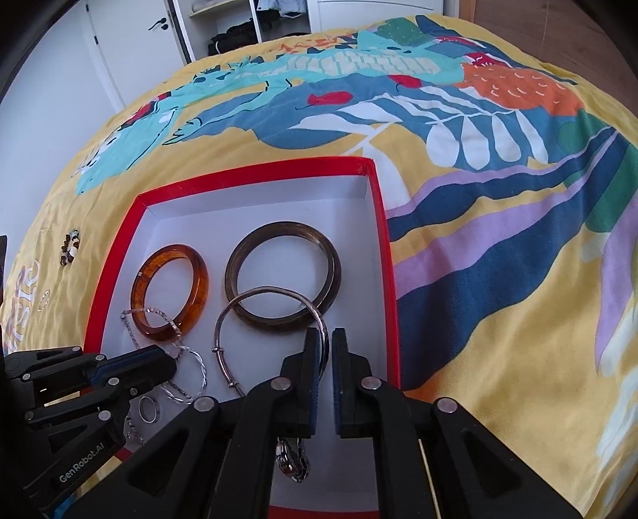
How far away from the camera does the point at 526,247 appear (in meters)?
0.129

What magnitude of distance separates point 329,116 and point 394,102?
3.63 inches

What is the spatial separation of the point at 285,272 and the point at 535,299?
164 millimetres

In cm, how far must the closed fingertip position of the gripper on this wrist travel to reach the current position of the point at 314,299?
2.6

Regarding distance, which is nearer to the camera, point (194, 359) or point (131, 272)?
point (194, 359)

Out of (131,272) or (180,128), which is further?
(180,128)

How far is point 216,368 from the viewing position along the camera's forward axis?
0.132 m

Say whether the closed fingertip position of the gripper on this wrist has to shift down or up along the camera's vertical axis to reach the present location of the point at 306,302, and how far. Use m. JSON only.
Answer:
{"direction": "up", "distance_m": 0.021}

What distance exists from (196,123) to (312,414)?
404 mm

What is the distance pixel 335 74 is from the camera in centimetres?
32.0

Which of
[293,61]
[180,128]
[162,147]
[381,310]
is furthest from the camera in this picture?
[293,61]

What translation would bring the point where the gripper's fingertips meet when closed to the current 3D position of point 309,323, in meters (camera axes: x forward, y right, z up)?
(0.009, -0.010, 0.007)

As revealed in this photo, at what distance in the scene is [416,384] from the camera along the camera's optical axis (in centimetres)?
10.7

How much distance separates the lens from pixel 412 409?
0.071 meters

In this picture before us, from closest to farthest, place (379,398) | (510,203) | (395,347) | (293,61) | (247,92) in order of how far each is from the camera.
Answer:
1. (379,398)
2. (395,347)
3. (510,203)
4. (247,92)
5. (293,61)

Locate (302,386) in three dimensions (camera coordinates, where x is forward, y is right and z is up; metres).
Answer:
(0.077, -0.008, -0.039)

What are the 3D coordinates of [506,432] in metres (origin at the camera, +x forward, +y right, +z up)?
(0.084, 0.099, -0.087)

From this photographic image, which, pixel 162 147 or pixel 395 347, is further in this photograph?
pixel 162 147

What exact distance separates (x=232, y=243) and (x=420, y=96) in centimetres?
30.9

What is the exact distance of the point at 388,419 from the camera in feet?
0.200

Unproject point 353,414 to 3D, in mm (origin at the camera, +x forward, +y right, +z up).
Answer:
(68, 9, -45)

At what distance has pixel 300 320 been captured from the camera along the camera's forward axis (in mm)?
135

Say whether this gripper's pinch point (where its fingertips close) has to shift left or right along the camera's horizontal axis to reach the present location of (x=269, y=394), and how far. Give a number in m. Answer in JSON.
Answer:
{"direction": "left", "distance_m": 0.019}

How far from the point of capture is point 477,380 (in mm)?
98

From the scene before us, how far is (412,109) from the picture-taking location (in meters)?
0.232

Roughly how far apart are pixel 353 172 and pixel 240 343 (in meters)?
0.133

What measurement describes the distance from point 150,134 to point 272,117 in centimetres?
28.9
